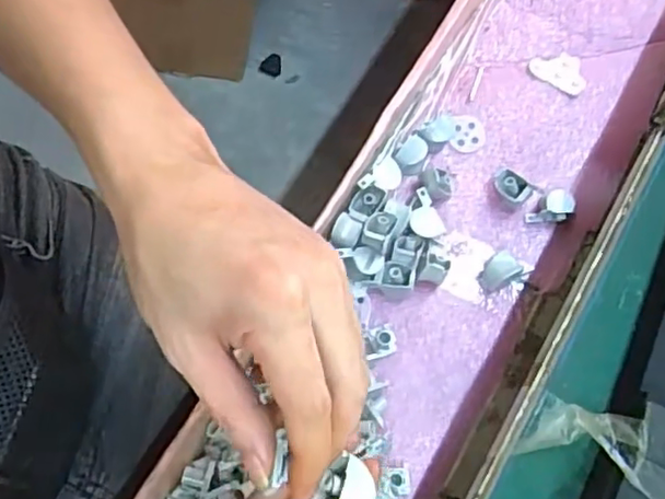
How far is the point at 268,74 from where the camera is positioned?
3.918ft

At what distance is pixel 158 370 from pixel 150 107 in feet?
0.78

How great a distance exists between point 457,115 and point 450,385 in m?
0.20

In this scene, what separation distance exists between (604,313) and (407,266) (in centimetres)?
13.1

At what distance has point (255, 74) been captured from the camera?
1.19 metres

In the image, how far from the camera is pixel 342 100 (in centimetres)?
122.3

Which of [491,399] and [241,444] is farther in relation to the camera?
[491,399]

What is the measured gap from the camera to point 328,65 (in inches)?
48.14

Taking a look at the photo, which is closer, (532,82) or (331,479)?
(331,479)

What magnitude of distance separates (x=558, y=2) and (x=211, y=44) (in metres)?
0.65

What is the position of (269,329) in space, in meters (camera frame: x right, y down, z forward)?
(-0.023, 0.029, 0.238)

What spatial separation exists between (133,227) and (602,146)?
0.37m

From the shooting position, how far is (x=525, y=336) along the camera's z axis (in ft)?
1.52

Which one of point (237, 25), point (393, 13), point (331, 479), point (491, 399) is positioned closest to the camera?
point (331, 479)

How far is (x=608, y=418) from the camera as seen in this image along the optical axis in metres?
0.33

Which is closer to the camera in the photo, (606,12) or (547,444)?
(547,444)

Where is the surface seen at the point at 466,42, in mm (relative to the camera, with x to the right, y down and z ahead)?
(104, -162, 516)

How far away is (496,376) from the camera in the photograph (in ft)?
1.49

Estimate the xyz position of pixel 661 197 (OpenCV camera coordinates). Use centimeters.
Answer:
(19.4, -3.1, 39.2)

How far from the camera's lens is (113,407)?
18.43 inches

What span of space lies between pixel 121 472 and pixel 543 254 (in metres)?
0.34

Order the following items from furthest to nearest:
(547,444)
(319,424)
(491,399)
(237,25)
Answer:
(237,25), (491,399), (547,444), (319,424)

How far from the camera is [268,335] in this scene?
23.9cm
